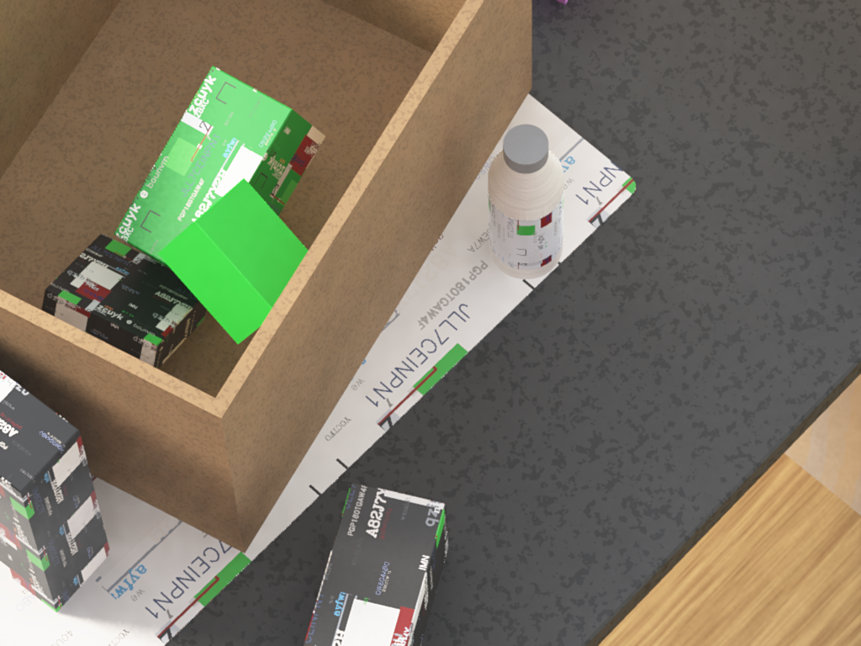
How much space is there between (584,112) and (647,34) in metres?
0.08

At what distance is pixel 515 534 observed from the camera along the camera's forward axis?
261.5 centimetres

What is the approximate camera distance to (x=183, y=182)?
2606 mm

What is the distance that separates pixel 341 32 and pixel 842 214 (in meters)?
0.38

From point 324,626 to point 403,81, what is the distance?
44.4cm

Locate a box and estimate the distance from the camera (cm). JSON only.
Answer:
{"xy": [125, 301], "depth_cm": 263.8}

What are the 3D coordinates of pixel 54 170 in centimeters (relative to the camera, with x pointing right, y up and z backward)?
(-26.2, 10.6, -273.6)

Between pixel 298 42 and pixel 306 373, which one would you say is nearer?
pixel 306 373

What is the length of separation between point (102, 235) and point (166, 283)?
0.199ft

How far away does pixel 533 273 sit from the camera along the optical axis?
2.69 meters

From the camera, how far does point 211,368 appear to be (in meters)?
2.67

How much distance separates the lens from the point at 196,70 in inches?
108.98

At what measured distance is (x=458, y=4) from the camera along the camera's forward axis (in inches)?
105.74

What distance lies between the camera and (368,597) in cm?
251.6

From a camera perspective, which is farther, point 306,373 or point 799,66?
point 799,66

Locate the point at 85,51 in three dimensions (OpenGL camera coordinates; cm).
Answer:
(-24.3, 19.1, -277.5)

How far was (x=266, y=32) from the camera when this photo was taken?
2.78m
